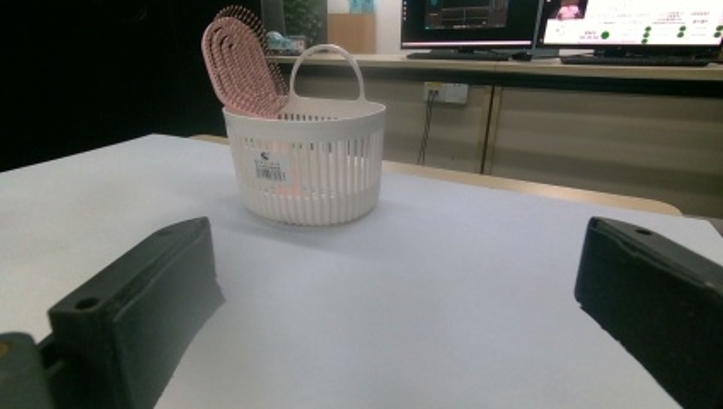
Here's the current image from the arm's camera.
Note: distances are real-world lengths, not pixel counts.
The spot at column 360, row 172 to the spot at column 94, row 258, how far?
approx. 23.3 cm
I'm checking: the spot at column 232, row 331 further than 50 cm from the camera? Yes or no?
no
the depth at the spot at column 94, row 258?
approx. 30.2 cm
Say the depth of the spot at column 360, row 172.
approx. 33.9 cm
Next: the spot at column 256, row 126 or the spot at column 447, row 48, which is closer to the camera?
the spot at column 256, row 126
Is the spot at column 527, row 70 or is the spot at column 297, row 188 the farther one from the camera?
the spot at column 527, row 70
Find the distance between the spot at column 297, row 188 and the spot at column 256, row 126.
approx. 6.2 cm
